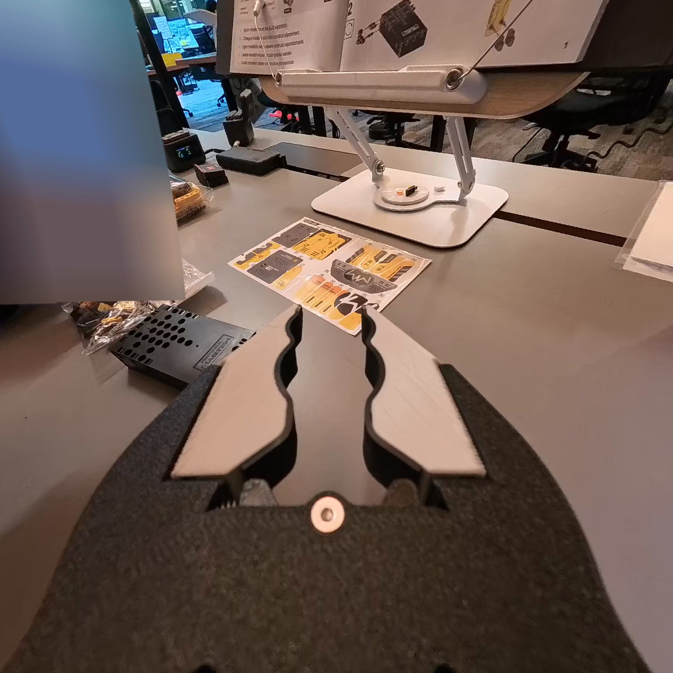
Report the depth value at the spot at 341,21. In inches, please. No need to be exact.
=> Around 9 inches.
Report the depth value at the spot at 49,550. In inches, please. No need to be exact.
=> Around 6 inches.
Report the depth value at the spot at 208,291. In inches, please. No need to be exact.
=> Around 12 inches.
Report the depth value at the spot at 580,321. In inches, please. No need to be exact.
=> Around 9 inches.
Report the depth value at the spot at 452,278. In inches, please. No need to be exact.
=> Around 11 inches.
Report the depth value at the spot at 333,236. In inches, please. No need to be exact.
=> Around 14 inches.
